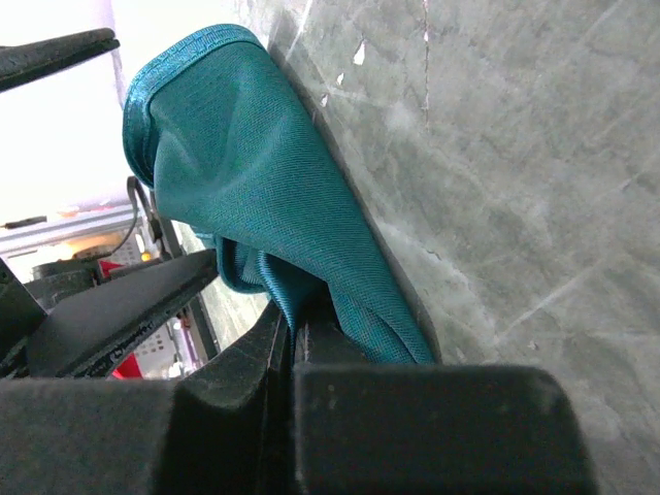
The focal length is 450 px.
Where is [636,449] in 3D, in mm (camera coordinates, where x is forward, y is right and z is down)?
(66, 45, 29)

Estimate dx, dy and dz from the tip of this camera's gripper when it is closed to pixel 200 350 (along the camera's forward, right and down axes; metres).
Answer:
(0.277, -0.115, 0.080)

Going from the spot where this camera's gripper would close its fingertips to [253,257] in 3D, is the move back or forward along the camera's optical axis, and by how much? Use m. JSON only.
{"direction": "back", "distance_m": 0.020}

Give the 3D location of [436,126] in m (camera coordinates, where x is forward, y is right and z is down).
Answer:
(0.085, 0.020, -0.023)

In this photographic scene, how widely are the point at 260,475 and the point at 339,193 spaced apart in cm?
7.0

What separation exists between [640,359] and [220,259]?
0.110 metres

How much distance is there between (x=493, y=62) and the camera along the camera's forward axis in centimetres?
7.0

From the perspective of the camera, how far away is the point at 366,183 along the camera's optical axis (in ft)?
0.366

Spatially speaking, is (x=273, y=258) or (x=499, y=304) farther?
(x=273, y=258)

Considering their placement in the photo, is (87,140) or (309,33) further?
(87,140)

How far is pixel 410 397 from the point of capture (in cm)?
3.3

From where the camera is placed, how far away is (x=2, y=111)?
1.702 feet

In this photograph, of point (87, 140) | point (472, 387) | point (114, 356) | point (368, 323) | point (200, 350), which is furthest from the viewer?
point (87, 140)

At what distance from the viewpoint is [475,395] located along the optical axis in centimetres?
3.3

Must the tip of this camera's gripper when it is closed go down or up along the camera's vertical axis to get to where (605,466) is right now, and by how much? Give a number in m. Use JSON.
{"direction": "down", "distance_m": 0.017}

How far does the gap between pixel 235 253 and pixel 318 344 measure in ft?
0.167

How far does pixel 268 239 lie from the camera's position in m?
0.107

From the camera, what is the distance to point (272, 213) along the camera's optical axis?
0.354 ft

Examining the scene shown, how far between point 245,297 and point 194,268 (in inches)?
4.46

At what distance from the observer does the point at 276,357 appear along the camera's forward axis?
0.294 ft

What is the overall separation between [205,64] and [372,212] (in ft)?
0.210

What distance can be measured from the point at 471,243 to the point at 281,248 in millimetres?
44

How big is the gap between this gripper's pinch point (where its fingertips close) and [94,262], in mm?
342

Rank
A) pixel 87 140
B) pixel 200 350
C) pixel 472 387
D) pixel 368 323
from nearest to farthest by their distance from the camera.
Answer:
1. pixel 472 387
2. pixel 368 323
3. pixel 200 350
4. pixel 87 140

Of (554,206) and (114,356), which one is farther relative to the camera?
(114,356)

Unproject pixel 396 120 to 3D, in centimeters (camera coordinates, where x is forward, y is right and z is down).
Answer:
(9.5, 1.4, -2.7)

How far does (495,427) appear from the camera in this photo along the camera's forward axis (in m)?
0.032
